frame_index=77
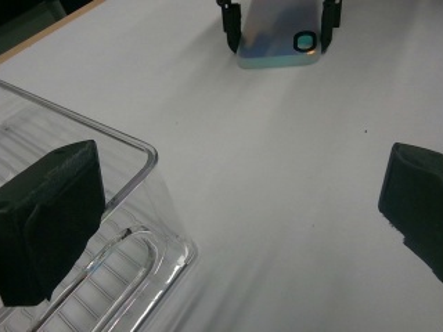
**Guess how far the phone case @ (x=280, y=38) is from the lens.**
0.282 m

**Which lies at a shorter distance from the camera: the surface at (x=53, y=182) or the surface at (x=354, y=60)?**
the surface at (x=53, y=182)

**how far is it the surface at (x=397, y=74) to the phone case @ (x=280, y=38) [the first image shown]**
0.107 m

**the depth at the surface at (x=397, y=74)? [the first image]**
0.232 m

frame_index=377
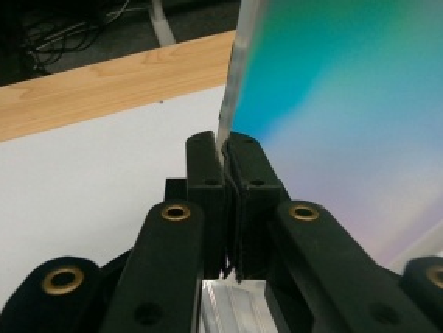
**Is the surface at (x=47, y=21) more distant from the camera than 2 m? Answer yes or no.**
no

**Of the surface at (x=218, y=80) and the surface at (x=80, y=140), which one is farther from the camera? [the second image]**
the surface at (x=218, y=80)

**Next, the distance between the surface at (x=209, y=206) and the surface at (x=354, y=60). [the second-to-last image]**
0.181 m

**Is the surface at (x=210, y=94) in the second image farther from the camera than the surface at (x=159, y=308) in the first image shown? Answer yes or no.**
yes

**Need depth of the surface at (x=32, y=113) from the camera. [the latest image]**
0.293 m

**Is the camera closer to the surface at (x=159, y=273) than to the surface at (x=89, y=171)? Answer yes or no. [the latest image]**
yes

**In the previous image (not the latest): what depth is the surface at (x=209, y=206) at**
0.182 m

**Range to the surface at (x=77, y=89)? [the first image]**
0.308 m

